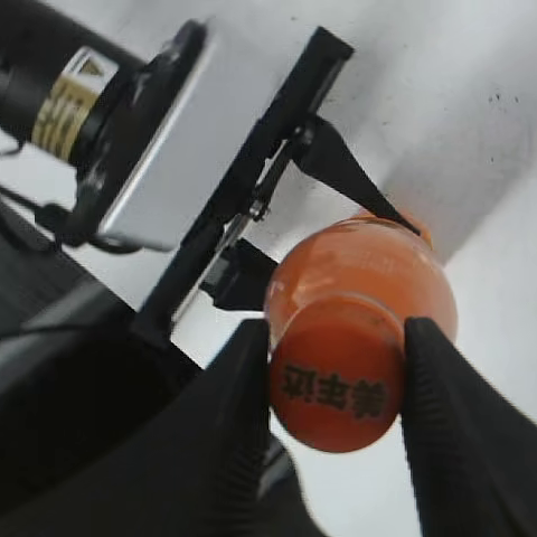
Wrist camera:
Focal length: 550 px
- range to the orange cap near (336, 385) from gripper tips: 0.008 m
